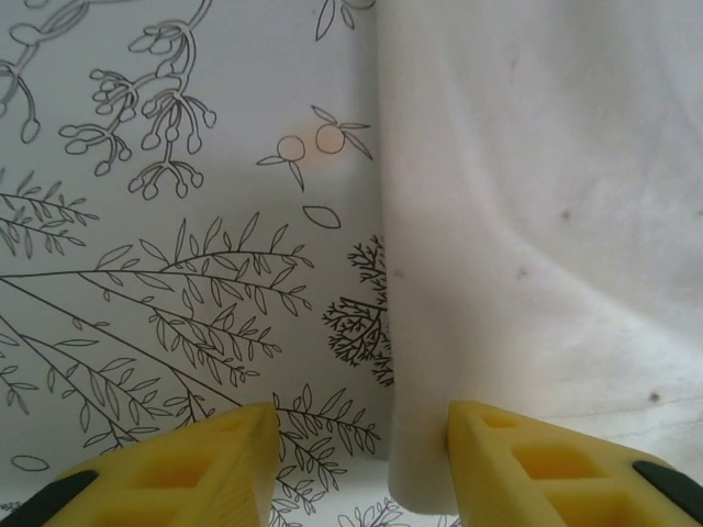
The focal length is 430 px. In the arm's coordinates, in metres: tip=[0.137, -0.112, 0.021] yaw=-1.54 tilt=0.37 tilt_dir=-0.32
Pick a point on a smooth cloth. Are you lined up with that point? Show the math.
Smooth cloth: pixel (543, 120)
Where the gripper would land: (357, 400)
Gap right in the image ≈ 0.044 m
Gap up in the image ≈ 0.067 m
Image right, in the arm's axes = (cos(yaw), sin(yaw)) = (cos(-1.54), sin(-1.54)) = (0.031, -1.000)
Image up, in the arm's axes = (-sin(yaw), cos(yaw)) = (1.000, 0.031)
Move = gap right * image right + gap up * image up = 0.044 * (0.031, -1.000) + 0.067 * (1.000, 0.031) = (0.068, -0.042) m
Target = tip + move = (0.137, -0.112) + (0.068, -0.042) = (0.205, -0.154) m
Length of the move = sqrt(0.068^2 + (-0.042)^2) = 0.080 m
Lined up (within 0.02 m)? 0.080 >= 0.02, so no
